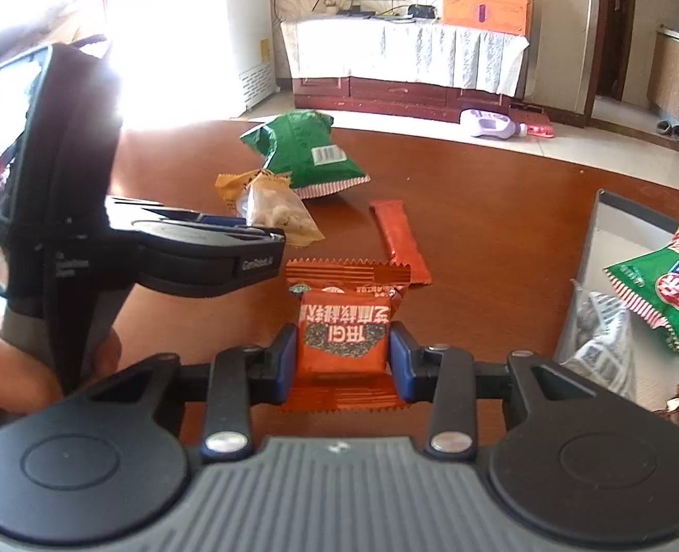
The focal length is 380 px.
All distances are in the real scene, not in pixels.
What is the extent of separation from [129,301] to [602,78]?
3837mm

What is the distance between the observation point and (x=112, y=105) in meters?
0.098

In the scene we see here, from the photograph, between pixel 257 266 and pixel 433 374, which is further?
pixel 257 266

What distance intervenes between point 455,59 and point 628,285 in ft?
5.643

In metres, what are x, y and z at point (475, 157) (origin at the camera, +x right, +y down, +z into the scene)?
(0.177, -0.151, 0.458)

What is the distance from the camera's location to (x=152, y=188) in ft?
1.411

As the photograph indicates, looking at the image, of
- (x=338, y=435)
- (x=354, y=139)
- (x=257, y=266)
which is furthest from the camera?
(x=354, y=139)

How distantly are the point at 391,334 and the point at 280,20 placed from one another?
8.331 feet

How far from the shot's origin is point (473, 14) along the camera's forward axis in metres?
1.397

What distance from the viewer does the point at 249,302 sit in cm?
28.5

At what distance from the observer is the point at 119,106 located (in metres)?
0.100

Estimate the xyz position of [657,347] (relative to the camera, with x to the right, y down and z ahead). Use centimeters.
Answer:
(24.0, 6.2, 21.3)

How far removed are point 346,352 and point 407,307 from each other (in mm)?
159

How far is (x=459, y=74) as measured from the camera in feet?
5.251

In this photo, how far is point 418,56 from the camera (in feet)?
5.270

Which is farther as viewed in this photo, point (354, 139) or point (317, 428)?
point (354, 139)

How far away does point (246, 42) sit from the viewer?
177.5 cm

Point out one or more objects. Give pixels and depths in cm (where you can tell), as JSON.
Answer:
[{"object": "orange snack packet", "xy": [345, 334], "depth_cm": 12.6}, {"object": "grey tray", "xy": [588, 251], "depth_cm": 25.1}, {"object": "green packet", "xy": [670, 298]}, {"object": "nut bag", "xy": [272, 210], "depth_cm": 25.2}]
